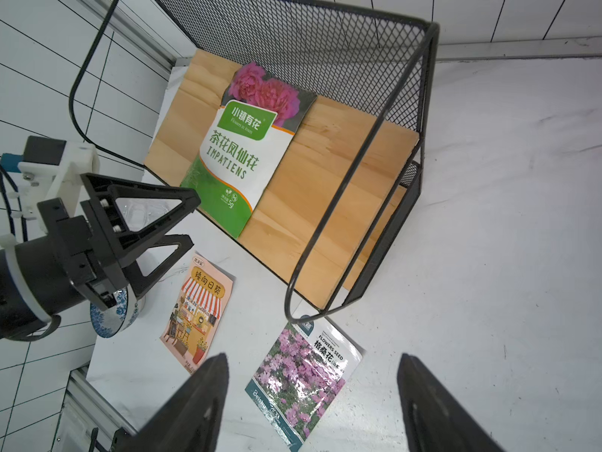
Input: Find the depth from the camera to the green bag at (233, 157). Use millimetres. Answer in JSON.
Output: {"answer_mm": 260}
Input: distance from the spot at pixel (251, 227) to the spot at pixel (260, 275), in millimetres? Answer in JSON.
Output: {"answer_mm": 202}
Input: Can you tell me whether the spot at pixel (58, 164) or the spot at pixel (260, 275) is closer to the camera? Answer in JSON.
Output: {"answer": "spot at pixel (58, 164)"}
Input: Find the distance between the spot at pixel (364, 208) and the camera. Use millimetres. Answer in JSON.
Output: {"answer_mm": 198}
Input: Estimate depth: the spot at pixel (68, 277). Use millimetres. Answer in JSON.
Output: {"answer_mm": 185}
